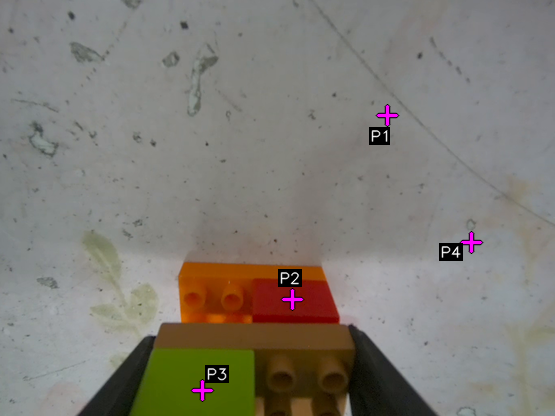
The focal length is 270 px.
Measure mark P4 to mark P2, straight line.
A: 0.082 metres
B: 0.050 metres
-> A: 0.082 metres
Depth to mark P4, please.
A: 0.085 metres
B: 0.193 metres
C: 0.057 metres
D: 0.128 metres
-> D: 0.128 metres
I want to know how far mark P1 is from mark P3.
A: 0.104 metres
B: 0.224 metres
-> A: 0.104 metres
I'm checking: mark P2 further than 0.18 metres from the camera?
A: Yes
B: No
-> B: No
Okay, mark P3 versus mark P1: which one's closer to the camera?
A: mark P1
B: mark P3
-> B: mark P3
